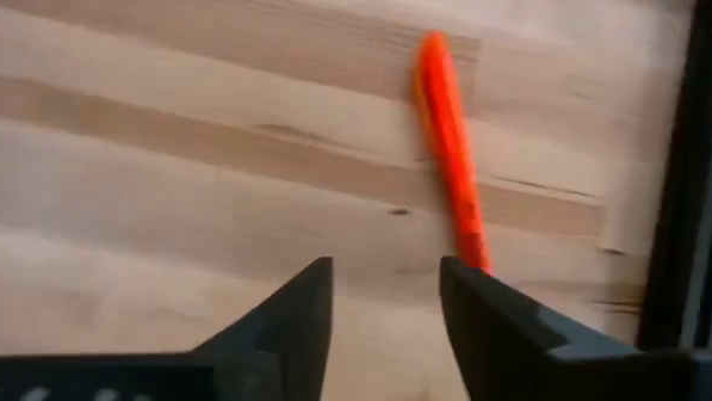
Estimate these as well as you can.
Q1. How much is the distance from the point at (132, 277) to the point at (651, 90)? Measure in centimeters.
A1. about 24.3 cm

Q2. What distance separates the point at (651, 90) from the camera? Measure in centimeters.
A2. about 17.9 cm

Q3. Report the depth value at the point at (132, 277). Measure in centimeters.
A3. about 15.5 cm

